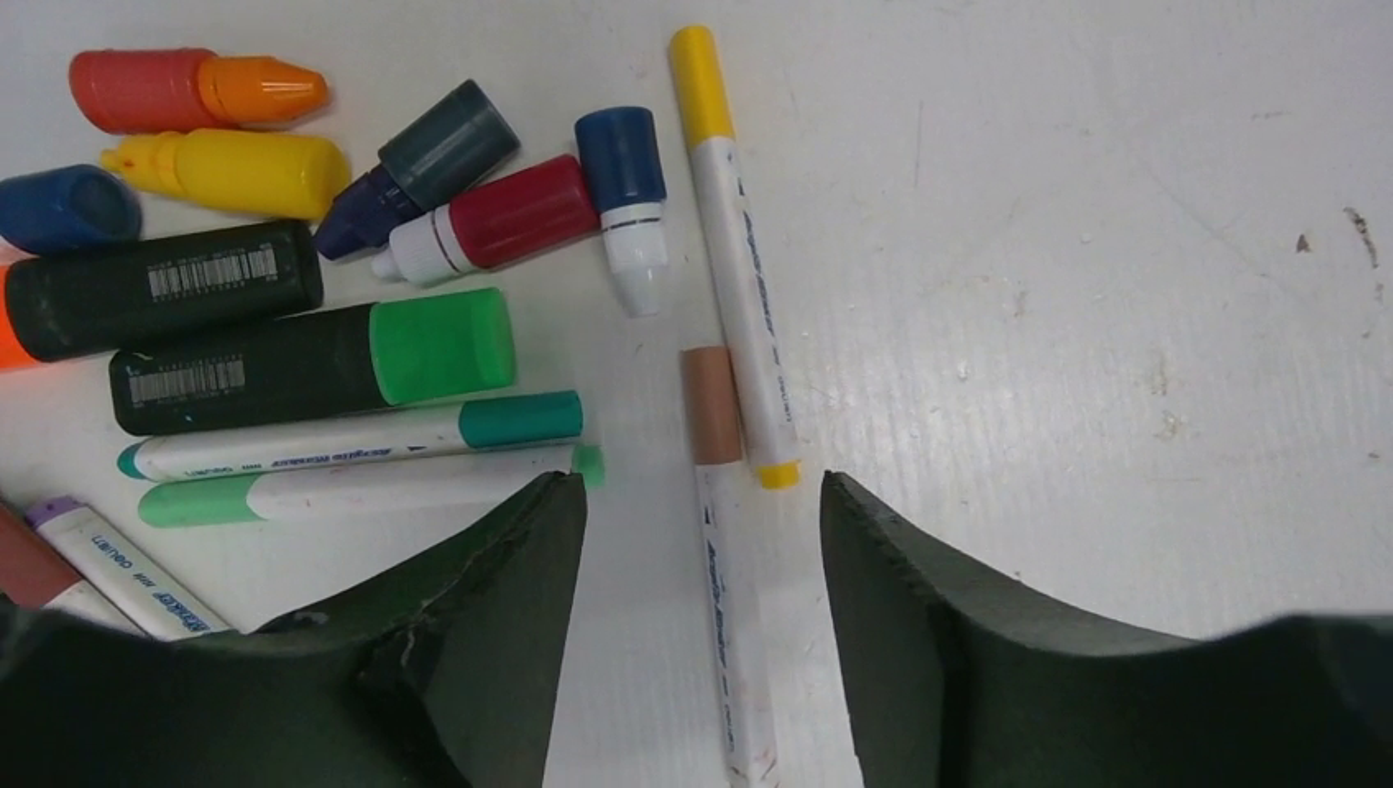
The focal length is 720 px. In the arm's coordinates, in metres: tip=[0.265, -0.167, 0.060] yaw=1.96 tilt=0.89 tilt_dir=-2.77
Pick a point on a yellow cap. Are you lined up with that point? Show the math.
Yellow cap: pixel (703, 105)
Going straight down, the gripper lands at: (698, 473)
Offset right in the picture ~ 0.001 m
Offset up in the picture ~ 0.096 m
Picture right, in the arm's axes = (cos(yaw), sin(yaw)) = (cos(1.96), sin(1.96)) = (-0.379, 0.925)
Picture up, in the arm's axes = (-sin(yaw), cos(yaw)) = (-0.925, -0.379)
Move = offset right * picture right + offset up * picture up = 0.001 * (-0.379, 0.925) + 0.096 * (-0.925, -0.379) = (-0.089, -0.035) m
Goal = tip + move = (0.265, -0.167) + (-0.089, -0.035) = (0.176, -0.202) m
Distance to move = sqrt((-0.089)**2 + (-0.035)**2) = 0.096 m
Lined up (within 0.02 m)? 0.096 >= 0.02, so no
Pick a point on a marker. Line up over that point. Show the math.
Marker: pixel (452, 480)
Going straight down, the gripper lands at: (698, 473)
Offset right in the picture ~ -0.063 m
Offset up in the picture ~ -0.001 m
Picture right, in the arm's axes = (cos(yaw), sin(yaw)) = (cos(1.96), sin(1.96)) = (-0.379, 0.925)
Picture up, in the arm's axes = (-sin(yaw), cos(yaw)) = (-0.925, -0.379)
Move = offset right * picture right + offset up * picture up = -0.063 * (-0.379, 0.925) + (-0.001) * (-0.925, -0.379) = (0.025, -0.058) m
Goal = tip + move = (0.265, -0.167) + (0.025, -0.058) = (0.290, -0.225) m
Distance to move = sqrt(0.025**2 + (-0.058)**2) = 0.063 m
Lined up before moving (within 0.02 m)? 0.063 >= 0.02, so no
